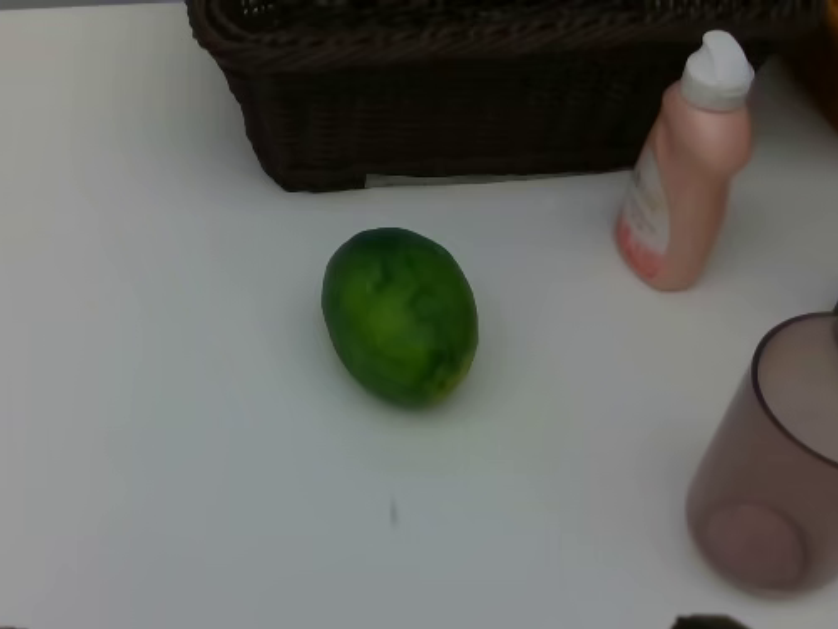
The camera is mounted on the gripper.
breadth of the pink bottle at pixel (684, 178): 41 millimeters.
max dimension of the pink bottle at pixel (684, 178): 117 millimeters.
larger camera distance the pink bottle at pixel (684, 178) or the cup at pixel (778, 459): The pink bottle.
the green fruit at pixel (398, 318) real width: 63 millimeters.
